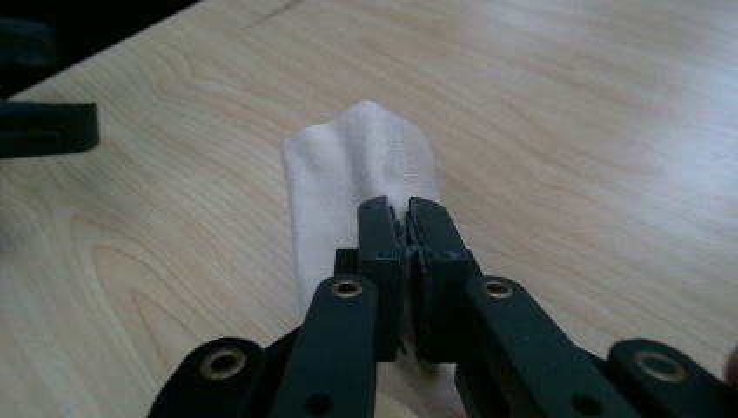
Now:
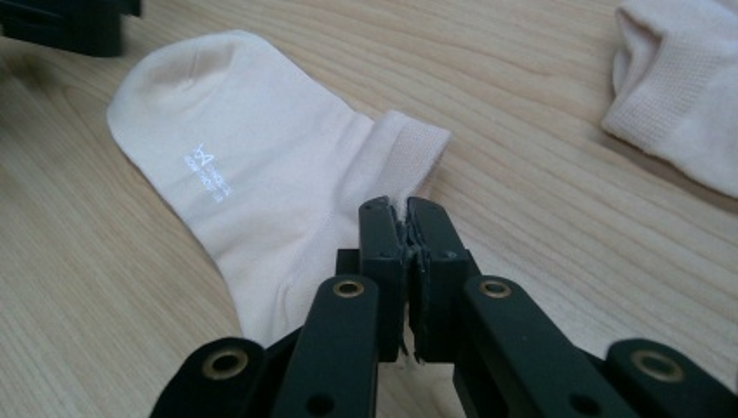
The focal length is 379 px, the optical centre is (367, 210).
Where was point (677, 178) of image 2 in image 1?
out of view
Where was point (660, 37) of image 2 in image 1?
out of view
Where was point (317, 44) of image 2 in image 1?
hidden
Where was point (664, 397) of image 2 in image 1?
on the gripper
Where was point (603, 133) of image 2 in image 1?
out of view
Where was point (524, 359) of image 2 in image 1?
on the gripper
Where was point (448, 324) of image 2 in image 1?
on the gripper
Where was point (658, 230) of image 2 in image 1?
out of view
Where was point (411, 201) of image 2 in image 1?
on the gripper
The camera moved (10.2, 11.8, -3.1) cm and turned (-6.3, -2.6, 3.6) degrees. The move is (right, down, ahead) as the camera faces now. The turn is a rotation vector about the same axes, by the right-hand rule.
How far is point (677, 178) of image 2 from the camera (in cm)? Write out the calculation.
Match in image 1: out of view, so can't triangulate
Depth ~ 12.9 cm
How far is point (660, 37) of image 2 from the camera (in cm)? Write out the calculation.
Match in image 1: out of view, so can't triangulate
Depth ~ 13.4 cm
